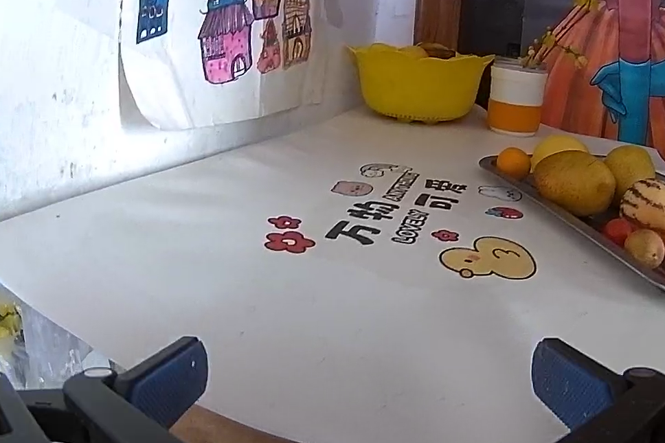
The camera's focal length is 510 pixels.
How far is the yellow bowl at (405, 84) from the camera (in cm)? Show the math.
Physical size ≈ 16.4 cm
Opposite edges: (360, 79), (477, 89)
Apparent size = √((477 − 360)² + (89 − 79)²) = 117 px
Distance = focal length × physical size / apparent size = 510 × 16.4 / 117 = 71.5 cm
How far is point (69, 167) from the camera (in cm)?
29.8
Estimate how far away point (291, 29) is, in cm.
54.4
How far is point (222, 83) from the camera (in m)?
0.44
